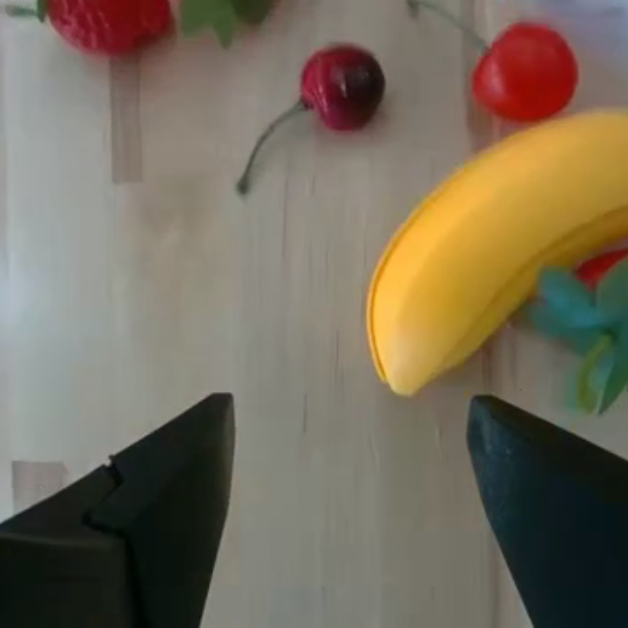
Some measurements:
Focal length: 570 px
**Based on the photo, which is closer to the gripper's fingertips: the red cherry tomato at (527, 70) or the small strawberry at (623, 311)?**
the small strawberry

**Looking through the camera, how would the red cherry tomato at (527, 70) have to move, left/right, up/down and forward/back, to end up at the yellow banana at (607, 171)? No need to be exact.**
1 centimetre right, 3 centimetres down, 1 centimetre back

